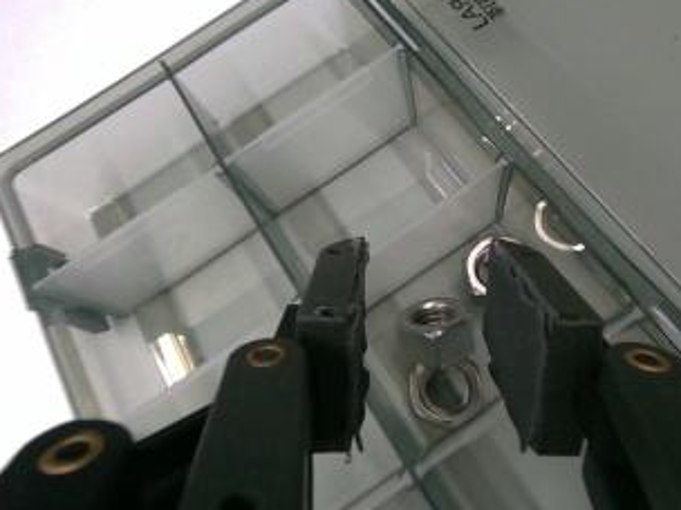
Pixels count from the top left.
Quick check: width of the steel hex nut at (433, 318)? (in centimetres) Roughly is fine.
2cm
